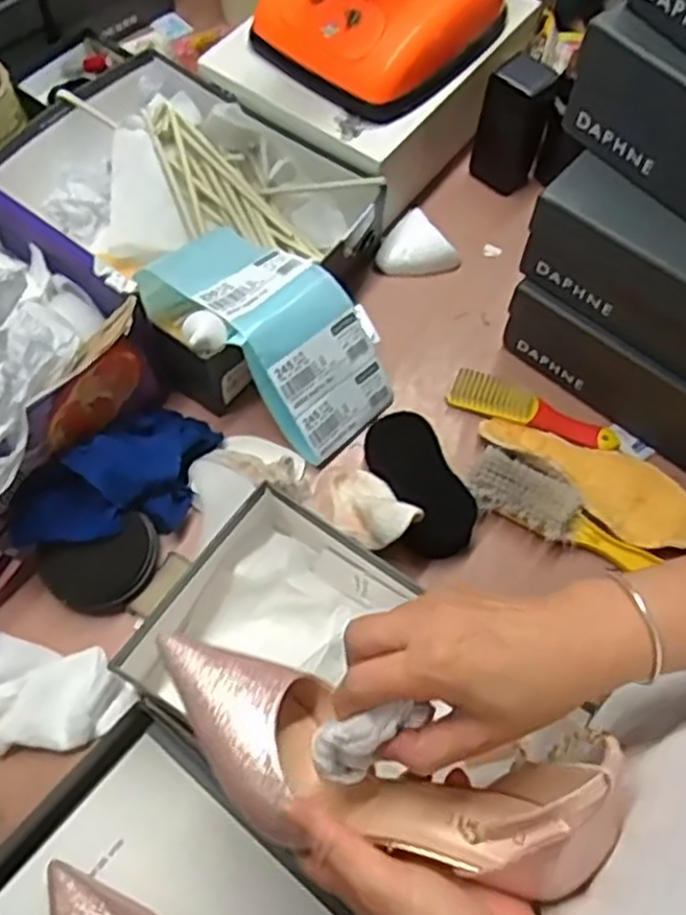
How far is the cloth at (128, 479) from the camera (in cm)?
64.6
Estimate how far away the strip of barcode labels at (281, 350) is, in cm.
69.7
